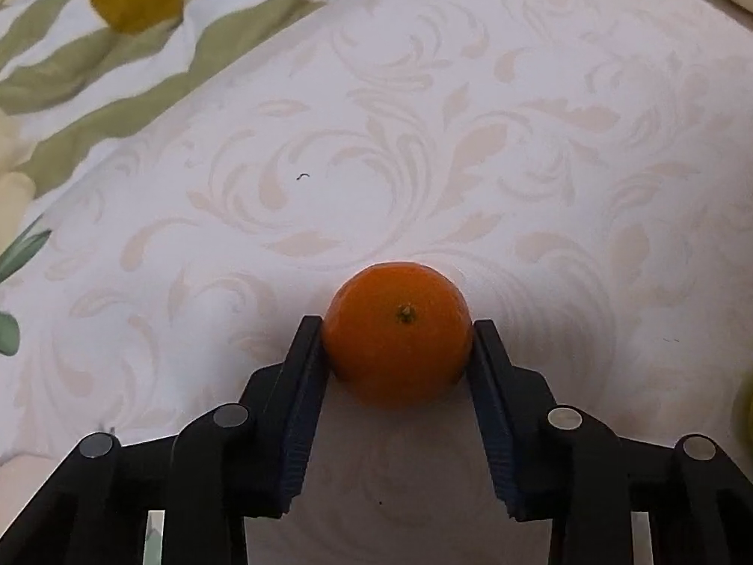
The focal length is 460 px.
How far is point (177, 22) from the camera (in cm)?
42.9
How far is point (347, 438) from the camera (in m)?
0.115
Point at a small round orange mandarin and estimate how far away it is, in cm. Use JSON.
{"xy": [397, 332], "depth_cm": 9.8}
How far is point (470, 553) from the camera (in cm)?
10.1
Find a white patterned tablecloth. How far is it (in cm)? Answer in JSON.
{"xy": [552, 145], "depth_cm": 15.7}
